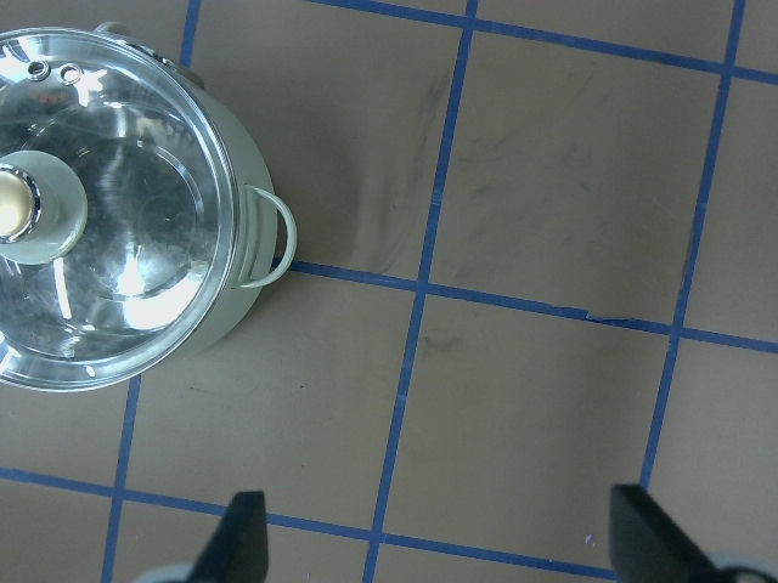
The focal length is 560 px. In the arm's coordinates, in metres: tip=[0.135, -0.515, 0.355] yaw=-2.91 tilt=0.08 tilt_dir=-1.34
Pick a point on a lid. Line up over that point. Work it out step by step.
Lid: pixel (134, 242)
Where the gripper would land: (406, 350)
Error right in the picture ≈ -0.188 m
Error up in the picture ≈ 0.094 m
Picture right, in the arm's axes = (cos(yaw), sin(yaw)) = (cos(-2.91), sin(-2.91)) = (-0.973, -0.230)
Picture up, in the arm's axes = (-sin(yaw), cos(yaw)) = (0.230, -0.973)
Move = error right × picture right + error up × picture up = -0.188 × (-0.973, -0.230) + 0.094 × (0.230, -0.973) = (0.205, -0.048) m
Goal = tip + move = (0.135, -0.515) + (0.205, -0.048) = (0.340, -0.563) m
Length of the move = √(0.205² + (-0.048)²) = 0.211 m
Already lined up (within 0.02 m)? 0.211 ≥ 0.02, so no
